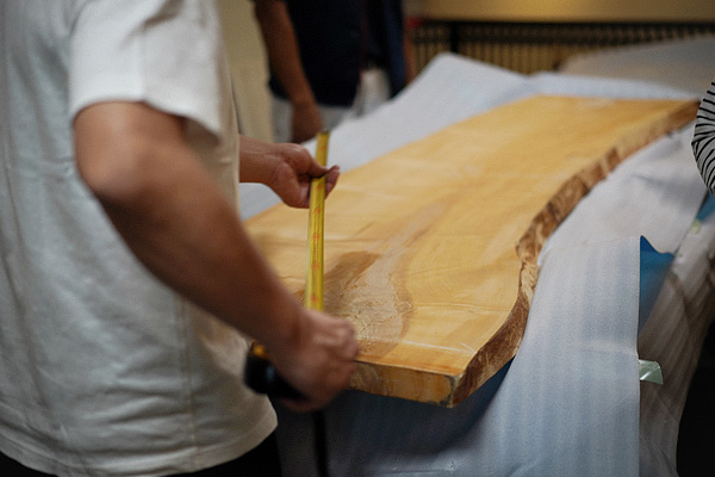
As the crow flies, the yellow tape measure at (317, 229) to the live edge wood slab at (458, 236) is 0.57 metres.
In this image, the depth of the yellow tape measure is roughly 1.96 metres.
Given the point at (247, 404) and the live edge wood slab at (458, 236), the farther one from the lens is the live edge wood slab at (458, 236).
